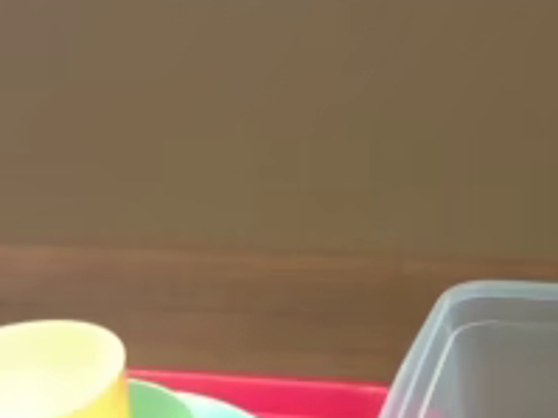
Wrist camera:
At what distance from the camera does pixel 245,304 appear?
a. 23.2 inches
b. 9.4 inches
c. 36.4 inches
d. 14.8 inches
a
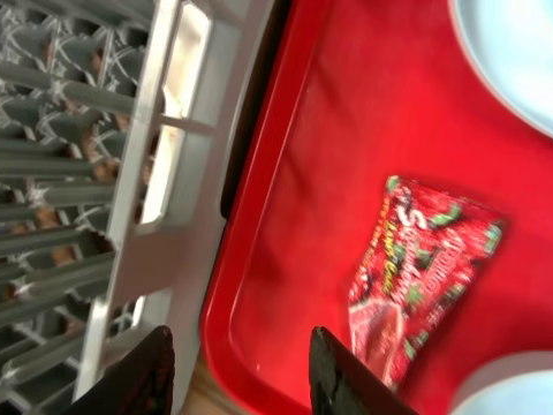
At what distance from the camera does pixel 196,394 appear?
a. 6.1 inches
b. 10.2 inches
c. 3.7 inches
b
